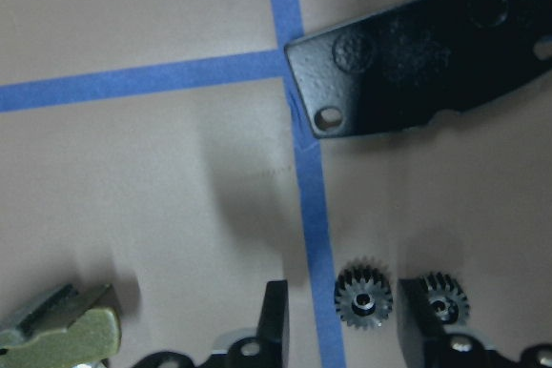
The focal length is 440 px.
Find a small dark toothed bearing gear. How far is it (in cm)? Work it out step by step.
Position in the image: (363, 293)
Edges: (363, 265), (363, 328)
Apparent span = 328 - 265 = 63 px
Physical span: about 2.4 cm
Depth = focal length * physical span / apparent span = 440 * 2.4 / 63 = 16.8 cm
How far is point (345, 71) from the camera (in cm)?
15.0
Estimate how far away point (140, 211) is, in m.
0.17
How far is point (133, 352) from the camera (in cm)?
18.5
